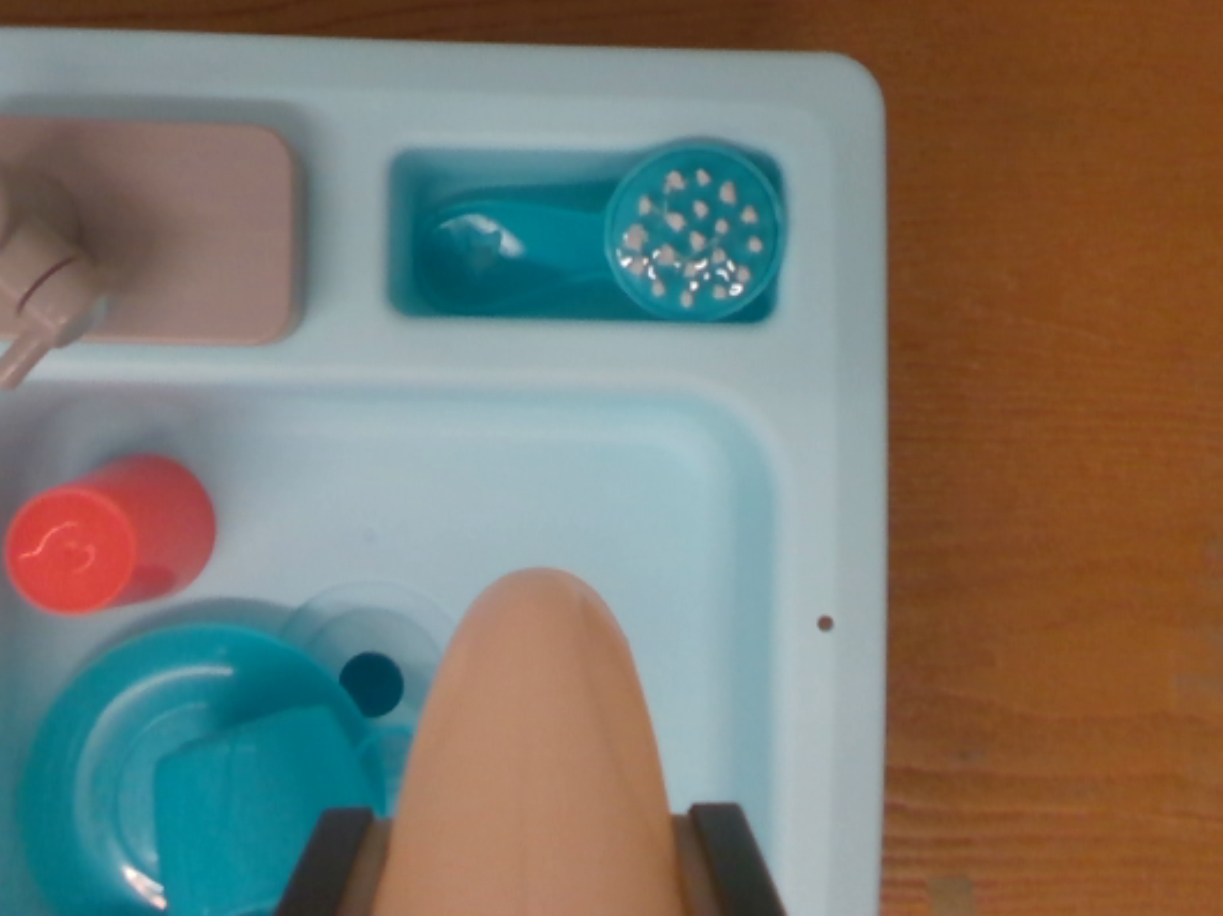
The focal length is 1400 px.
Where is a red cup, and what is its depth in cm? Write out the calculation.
Location: (116, 536)
Edge pixels: (88, 475), (131, 602)
Apparent size = √((131 - 88)² + (602 - 475)²) = 134 px
Real size ≈ 3.2 cm
Depth = focal length × real size / apparent size = 1400 × 3.2 / 134 = 33.4 cm
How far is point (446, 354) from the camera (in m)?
0.327
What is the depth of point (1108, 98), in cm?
42.1
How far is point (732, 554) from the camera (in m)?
0.379
